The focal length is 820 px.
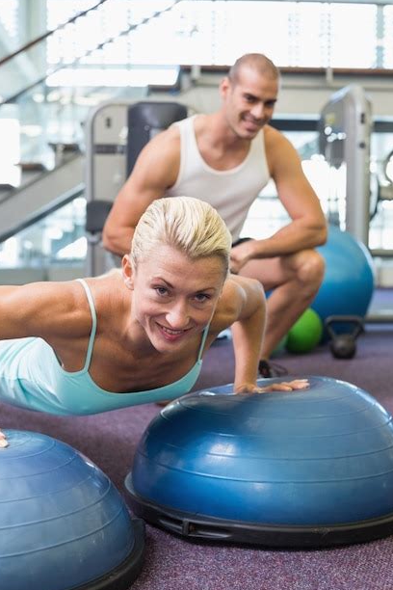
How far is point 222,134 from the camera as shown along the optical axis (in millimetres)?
2624

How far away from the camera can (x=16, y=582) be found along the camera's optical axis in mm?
1164

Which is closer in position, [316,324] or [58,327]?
[58,327]

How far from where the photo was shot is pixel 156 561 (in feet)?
4.74

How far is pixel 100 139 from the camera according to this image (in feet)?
15.0

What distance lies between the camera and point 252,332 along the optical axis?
6.23 feet

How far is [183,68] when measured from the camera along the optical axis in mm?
5191

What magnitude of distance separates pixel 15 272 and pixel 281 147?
161 inches

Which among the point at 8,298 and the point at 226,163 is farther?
the point at 226,163

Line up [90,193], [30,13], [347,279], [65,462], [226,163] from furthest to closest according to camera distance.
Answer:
[30,13] → [90,193] → [347,279] → [226,163] → [65,462]

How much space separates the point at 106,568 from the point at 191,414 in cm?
42

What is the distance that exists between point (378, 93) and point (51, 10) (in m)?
2.82

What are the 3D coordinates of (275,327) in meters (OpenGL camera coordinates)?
(0.29, -0.12, -2.96)

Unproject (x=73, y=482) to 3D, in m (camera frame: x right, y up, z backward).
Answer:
(-0.19, -0.30, -1.30)

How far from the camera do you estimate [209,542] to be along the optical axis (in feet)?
5.04

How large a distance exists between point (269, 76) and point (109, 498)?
157cm

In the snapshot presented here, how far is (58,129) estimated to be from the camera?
5944 millimetres

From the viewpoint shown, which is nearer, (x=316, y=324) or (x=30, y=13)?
(x=316, y=324)

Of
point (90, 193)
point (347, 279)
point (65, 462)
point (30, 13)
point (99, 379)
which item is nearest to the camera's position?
point (65, 462)

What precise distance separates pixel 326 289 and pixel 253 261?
3.15 feet

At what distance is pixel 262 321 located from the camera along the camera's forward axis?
1.90 m

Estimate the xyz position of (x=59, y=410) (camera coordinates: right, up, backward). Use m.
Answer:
(-0.31, -0.26, -1.84)

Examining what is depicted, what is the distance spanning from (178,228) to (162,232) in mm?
34
